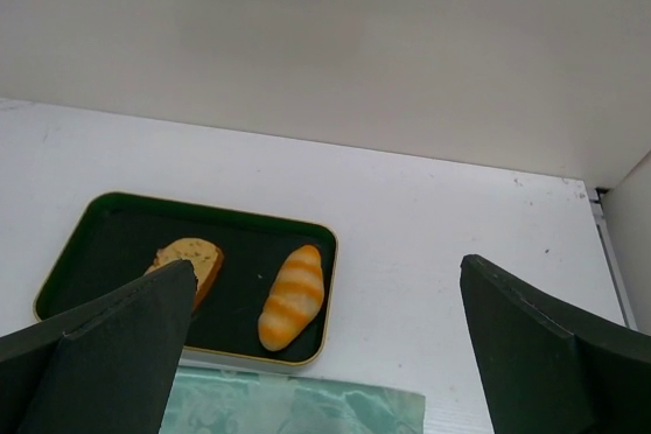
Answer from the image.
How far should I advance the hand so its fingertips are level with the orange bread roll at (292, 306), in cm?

16

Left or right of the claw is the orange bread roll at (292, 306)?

left

